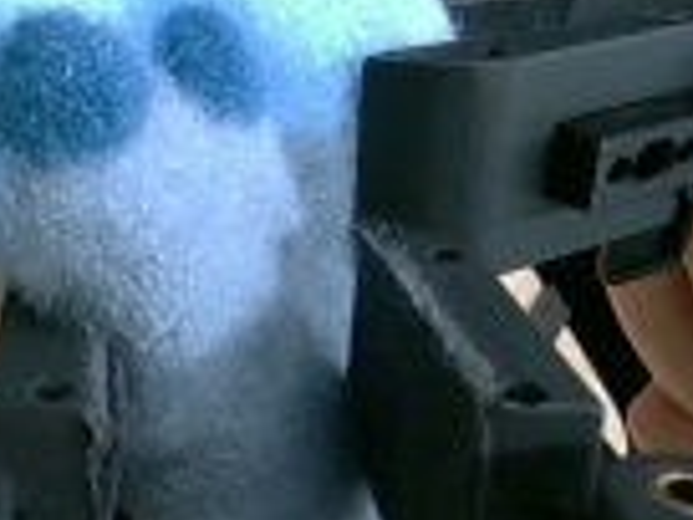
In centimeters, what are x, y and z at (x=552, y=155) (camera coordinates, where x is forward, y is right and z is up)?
(11.9, 2.0, 1.1)

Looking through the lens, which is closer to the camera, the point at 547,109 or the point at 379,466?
the point at 379,466

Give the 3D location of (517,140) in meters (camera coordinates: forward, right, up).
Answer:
(0.114, 0.016, 0.012)

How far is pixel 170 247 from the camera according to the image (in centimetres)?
9.7

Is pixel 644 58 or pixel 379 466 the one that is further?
pixel 644 58

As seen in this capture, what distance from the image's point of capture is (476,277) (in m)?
0.09

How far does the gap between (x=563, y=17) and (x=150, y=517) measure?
84 millimetres

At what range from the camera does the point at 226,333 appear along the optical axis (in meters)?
0.10

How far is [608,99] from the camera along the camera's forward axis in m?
0.12

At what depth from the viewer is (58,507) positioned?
7.2cm

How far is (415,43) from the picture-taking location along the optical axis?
4.49 inches

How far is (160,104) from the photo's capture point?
10.3cm

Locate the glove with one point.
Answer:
(84, 114)

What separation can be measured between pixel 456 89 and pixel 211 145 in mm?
23

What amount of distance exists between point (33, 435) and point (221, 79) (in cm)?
4.8

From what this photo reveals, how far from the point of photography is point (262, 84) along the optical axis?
0.365 feet

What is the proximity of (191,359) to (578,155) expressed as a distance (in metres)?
0.05
